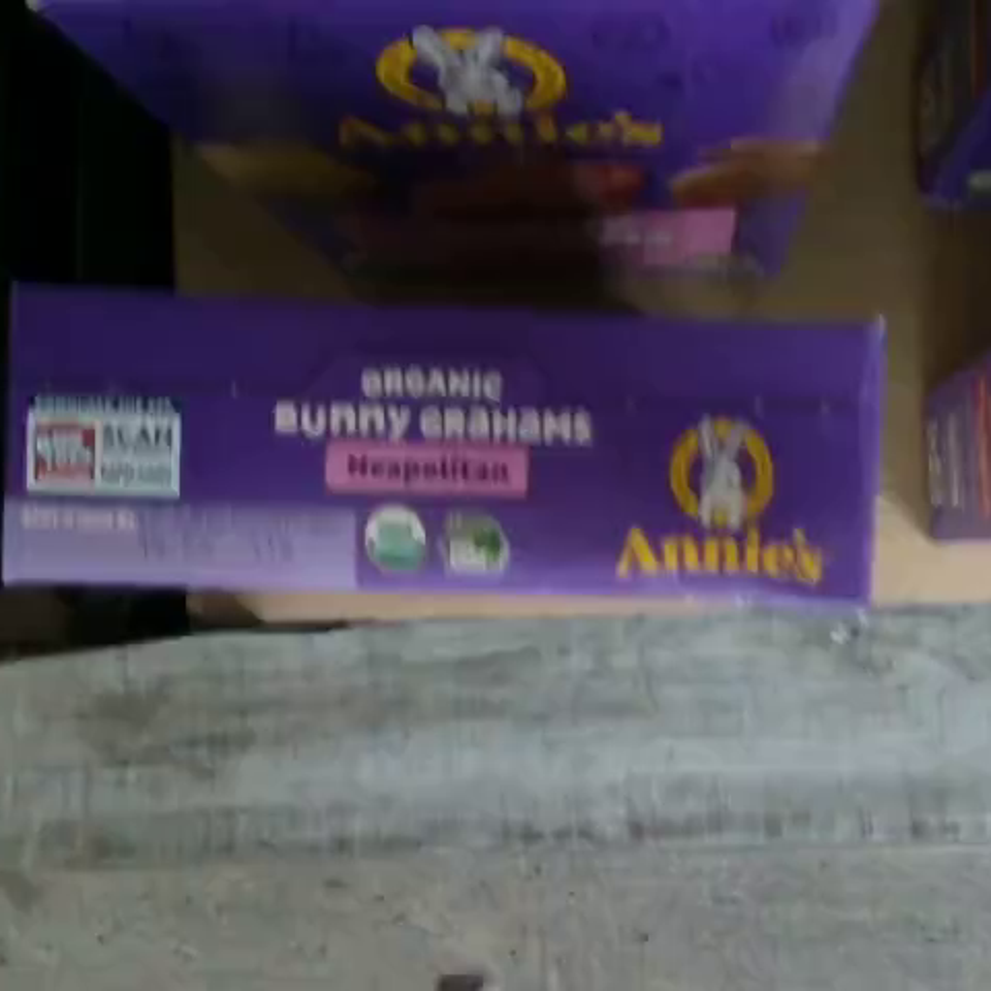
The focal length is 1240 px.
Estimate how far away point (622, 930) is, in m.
0.454
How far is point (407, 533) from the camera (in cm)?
19.2
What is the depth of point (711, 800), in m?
0.454
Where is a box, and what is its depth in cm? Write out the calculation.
Location: (250, 444)
Edges: (9, 434), (876, 470)
Apparent size = √((876 − 9)² + (470 − 434)²) = 868 px
Actual size ≈ 13.5 cm
Depth = focal length × actual size / apparent size = 1240 × 13.5 / 868 = 19.3 cm
